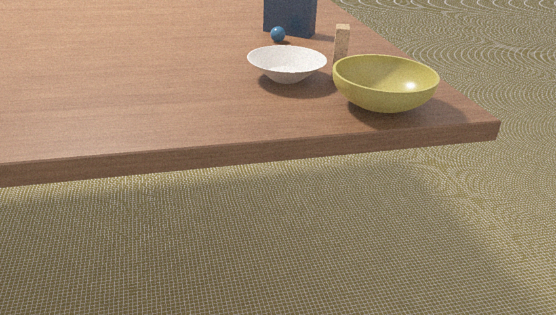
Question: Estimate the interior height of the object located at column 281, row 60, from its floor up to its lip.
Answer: about 2.4 cm

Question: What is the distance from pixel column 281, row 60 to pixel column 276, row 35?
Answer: about 12.5 cm

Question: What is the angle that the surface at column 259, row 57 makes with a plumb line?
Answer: about 49 deg

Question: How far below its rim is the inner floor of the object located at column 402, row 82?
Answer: about 4.5 cm

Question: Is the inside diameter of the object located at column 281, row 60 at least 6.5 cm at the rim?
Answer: yes

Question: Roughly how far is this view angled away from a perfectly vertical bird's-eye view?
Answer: about 59 deg

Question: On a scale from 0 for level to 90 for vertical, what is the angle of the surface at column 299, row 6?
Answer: about 90 deg

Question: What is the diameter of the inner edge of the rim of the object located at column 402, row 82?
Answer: about 13.0 cm

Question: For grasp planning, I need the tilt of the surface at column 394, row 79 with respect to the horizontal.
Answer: about 43 deg

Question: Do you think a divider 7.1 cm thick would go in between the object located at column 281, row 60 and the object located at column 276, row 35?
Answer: yes

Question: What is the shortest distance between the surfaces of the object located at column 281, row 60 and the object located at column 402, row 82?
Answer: about 2.6 cm

